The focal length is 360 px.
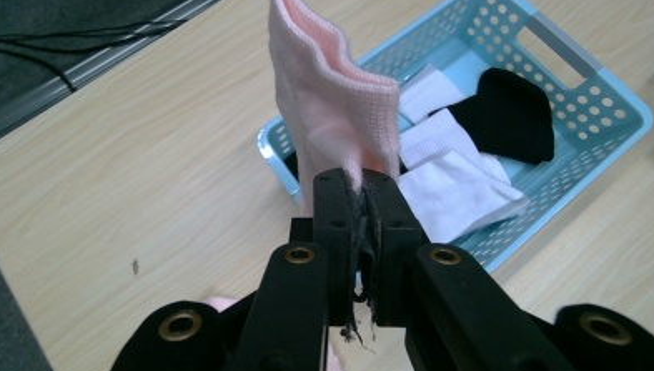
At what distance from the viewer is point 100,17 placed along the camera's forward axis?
1207mm

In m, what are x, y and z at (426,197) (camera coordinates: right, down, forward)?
(0.098, 0.011, 0.357)

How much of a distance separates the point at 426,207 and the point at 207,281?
23.2 centimetres

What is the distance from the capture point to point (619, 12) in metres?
0.458

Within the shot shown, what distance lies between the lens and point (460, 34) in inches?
16.85

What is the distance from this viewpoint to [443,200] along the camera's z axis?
0.359 meters

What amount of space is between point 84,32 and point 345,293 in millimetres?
1482

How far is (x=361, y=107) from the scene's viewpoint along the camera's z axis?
0.366ft

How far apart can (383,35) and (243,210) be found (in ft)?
0.884

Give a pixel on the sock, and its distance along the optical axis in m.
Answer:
[333, 115], 0.126 m

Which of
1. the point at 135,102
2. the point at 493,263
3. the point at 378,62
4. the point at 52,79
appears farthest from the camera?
the point at 52,79

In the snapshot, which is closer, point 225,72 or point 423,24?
point 423,24

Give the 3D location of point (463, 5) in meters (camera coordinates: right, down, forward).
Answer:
(0.146, -0.193, 0.386)

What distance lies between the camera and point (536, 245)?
37.6cm

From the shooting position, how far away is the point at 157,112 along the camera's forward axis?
1.348 ft

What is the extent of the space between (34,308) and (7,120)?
3.587 feet

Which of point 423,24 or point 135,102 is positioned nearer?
point 423,24

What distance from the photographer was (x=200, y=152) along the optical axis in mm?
398
